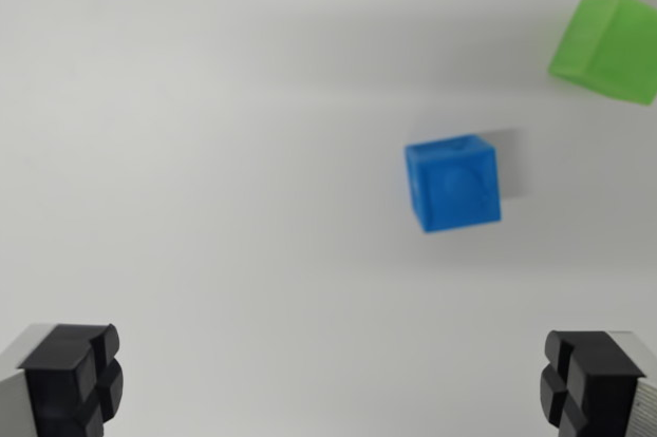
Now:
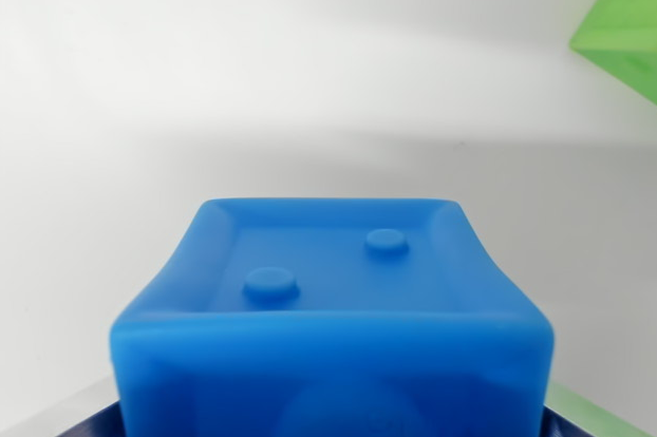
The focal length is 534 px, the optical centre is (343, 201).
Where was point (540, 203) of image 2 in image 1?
[547, 142]
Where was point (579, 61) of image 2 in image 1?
[554, 78]
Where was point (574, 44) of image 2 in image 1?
[551, 70]
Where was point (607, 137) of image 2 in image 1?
[572, 108]
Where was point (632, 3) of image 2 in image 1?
[570, 56]
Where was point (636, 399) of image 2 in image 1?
[607, 229]
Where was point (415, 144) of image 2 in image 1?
[488, 124]
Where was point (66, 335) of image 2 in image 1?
[336, 238]
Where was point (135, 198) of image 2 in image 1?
[366, 168]
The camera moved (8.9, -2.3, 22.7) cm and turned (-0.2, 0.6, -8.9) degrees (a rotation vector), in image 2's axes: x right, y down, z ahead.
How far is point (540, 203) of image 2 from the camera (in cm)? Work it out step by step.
In image 1: (547, 142)
Lens distortion: small
With the camera's turn undone = (547, 142) rotated by (0.2, -0.6, 8.9) degrees = (547, 172)
Shift in y = 172 − 203 = -31 px
Pixels from centre = 172 − 201 = -29 px
Depth = (focal length × move down − pixels from centre × move ahead) ÷ shift = (534 × (-2.3) − (-29) × 22.7) ÷ (-31) = (-1228.2 − (-658.3)) ÷ (-31) = -569.9 ÷ (-31) = 18.4 cm
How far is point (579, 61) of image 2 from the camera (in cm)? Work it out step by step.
In image 1: (554, 78)
Lens distortion: small
With the camera's turn undone = (554, 78) rotated by (0.2, -0.6, 8.9) degrees = (564, 110)
Shift in y = 110 − 61 = 49 px
Pixels from centre = 110 − 201 = -91 px
Depth = (focal length × move down − pixels from centre × move ahead) ÷ shift = (534 × (-2.3) − (-91) × 22.7) ÷ 49 = (-1228.2 − (-2065.7)) ÷ 49 = 837.5 ÷ 49 = 17.1 cm
